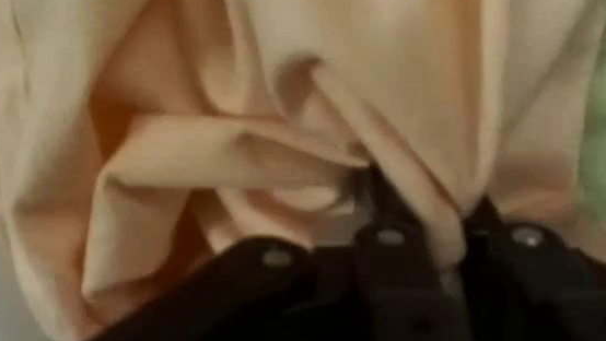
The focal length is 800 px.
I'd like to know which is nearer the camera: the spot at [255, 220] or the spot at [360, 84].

spot at [360, 84]

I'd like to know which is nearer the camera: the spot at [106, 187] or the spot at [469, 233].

spot at [469, 233]

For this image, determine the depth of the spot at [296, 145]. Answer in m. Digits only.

0.150

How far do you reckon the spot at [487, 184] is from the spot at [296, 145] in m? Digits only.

0.035

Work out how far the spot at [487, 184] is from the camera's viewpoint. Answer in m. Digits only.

0.140

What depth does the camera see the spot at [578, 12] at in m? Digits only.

0.138

